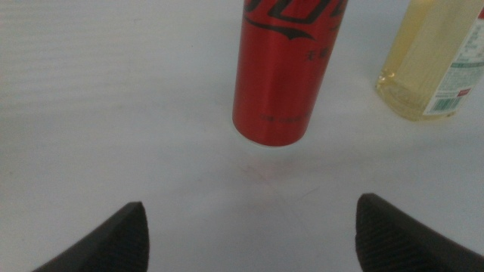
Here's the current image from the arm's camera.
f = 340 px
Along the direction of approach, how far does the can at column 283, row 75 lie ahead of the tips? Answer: 0.098 meters
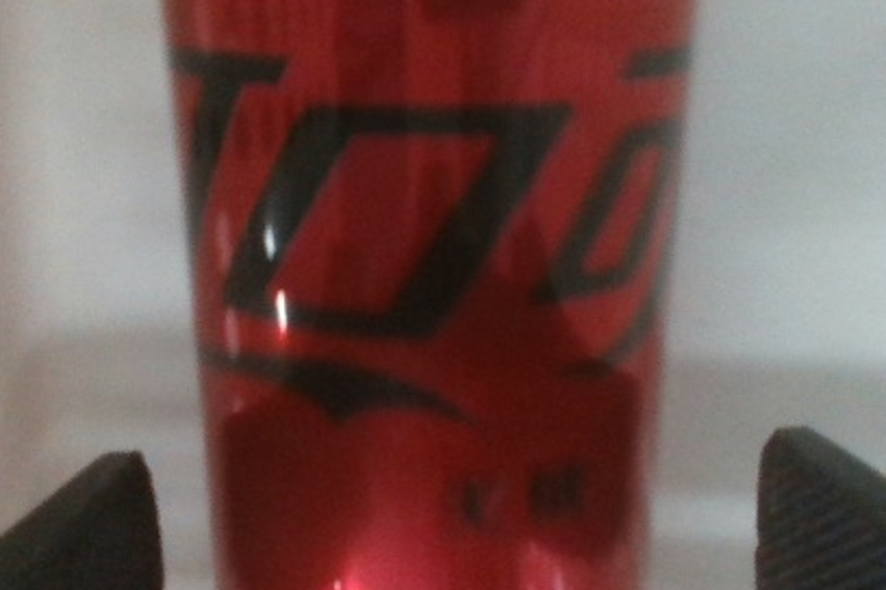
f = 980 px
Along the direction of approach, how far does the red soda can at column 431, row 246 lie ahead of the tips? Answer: 0.048 meters
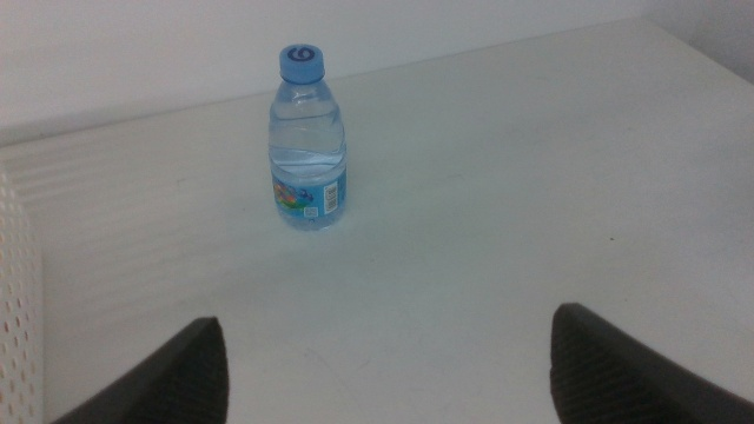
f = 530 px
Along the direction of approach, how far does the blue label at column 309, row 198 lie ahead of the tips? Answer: 0.327 meters
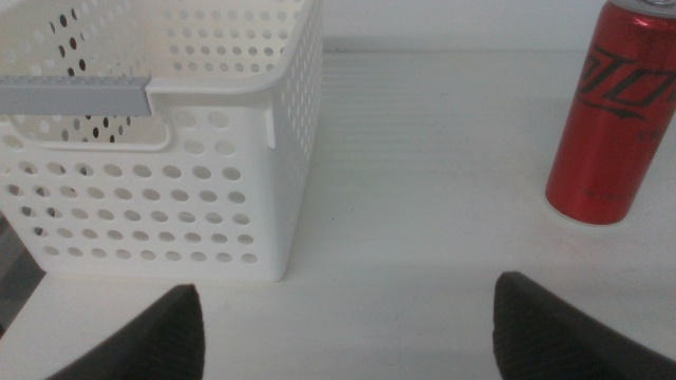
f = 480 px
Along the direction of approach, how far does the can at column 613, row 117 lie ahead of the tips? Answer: 0.171 meters
